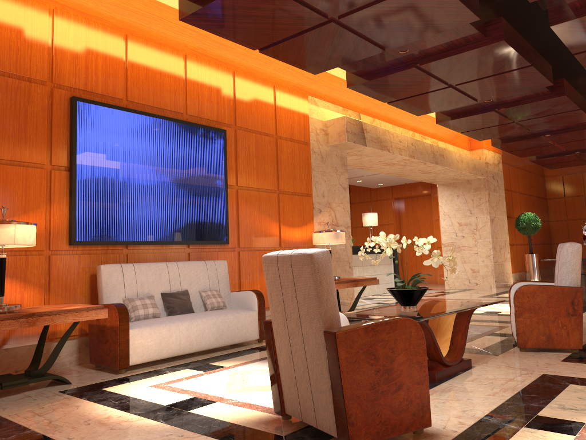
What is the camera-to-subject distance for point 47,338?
15.1 feet

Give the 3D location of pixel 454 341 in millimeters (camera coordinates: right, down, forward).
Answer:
(1294, 1139, 4072)

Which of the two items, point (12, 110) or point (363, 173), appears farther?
point (363, 173)

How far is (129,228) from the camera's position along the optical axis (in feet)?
17.3

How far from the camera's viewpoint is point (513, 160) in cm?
1574

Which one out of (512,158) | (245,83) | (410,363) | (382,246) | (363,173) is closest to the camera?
(410,363)

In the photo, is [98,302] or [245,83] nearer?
[98,302]

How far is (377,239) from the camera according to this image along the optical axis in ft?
13.4

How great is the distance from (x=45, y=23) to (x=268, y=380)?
12.8 feet

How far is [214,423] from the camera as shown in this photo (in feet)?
9.52

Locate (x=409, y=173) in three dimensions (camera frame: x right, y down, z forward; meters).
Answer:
(2.64, -0.60, 11.48)

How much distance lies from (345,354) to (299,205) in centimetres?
518

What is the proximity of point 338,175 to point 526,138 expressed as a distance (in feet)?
16.9

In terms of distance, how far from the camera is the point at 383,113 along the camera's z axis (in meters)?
9.79

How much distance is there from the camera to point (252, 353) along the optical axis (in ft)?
16.5

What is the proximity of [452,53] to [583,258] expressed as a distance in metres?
3.94

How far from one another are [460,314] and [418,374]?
1.80 metres

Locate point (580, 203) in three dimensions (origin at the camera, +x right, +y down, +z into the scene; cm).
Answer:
(990, 14, 1746)

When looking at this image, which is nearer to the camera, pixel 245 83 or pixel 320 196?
pixel 245 83

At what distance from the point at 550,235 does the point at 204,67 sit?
1576 cm

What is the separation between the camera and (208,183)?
6150mm

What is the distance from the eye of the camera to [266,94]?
7.21m

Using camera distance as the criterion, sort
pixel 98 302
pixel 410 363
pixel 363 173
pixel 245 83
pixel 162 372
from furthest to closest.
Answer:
pixel 363 173
pixel 245 83
pixel 98 302
pixel 162 372
pixel 410 363
